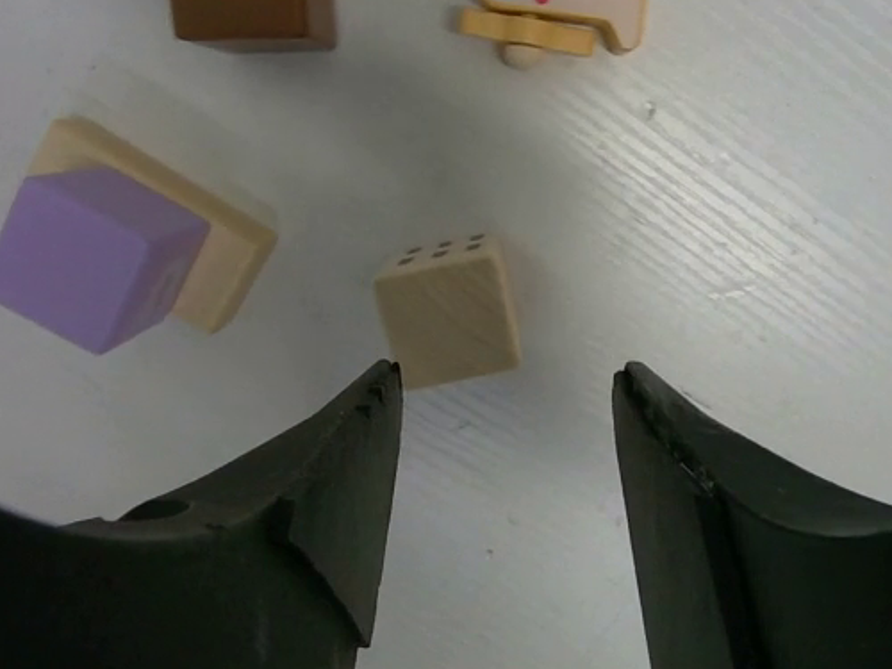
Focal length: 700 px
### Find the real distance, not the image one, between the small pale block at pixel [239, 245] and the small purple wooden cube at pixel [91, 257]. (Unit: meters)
0.037

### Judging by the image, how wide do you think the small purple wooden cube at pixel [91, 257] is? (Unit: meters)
0.039

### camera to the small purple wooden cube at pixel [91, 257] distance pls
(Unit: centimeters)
14.6

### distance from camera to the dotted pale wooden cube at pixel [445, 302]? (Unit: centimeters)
16.3

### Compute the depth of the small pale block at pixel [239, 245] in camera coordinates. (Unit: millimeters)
178

